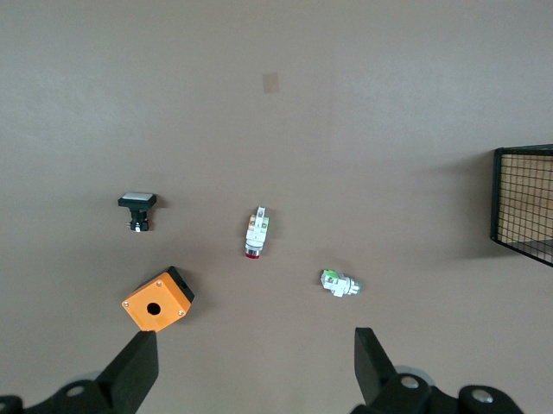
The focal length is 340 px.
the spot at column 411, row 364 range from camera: 0.627 m
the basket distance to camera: 0.531 m
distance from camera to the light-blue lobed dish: Not in frame
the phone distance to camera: Phone not found
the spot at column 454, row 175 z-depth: 0.555 m
